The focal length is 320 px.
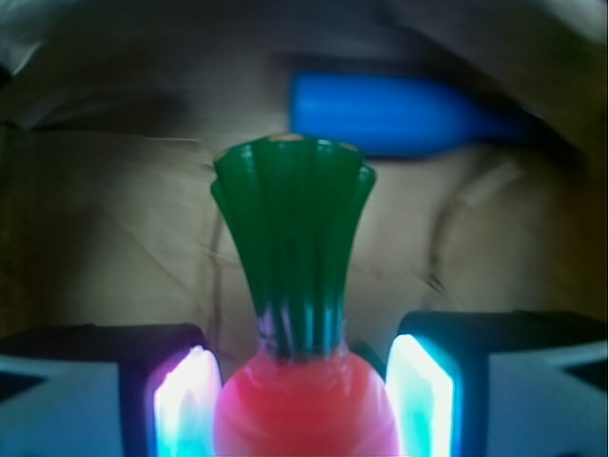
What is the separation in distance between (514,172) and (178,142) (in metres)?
0.163

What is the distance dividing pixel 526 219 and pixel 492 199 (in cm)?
2.2

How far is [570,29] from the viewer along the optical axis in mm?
64

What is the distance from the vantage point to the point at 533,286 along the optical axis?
0.518ft

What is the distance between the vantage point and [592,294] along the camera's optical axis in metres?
0.133

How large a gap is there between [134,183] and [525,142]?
185 mm

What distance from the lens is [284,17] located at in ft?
0.374

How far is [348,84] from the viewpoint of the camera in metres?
0.123

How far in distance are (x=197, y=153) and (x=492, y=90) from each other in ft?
0.430

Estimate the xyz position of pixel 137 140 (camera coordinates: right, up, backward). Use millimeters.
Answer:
(-68, 41, -137)

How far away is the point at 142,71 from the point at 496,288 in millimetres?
199

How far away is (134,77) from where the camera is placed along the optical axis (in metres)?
0.128

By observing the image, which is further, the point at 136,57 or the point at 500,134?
the point at 500,134

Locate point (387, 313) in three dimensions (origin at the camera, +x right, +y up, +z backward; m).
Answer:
(0.049, -0.040, -0.155)

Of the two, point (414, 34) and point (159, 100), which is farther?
point (159, 100)

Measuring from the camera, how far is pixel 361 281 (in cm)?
15.3

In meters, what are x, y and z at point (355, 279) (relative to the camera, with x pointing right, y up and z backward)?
(0.032, -0.022, -0.153)

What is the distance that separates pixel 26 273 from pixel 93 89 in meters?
0.091

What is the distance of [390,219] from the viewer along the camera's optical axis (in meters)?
0.153

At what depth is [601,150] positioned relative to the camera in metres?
0.094

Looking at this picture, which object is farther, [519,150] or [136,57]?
[519,150]
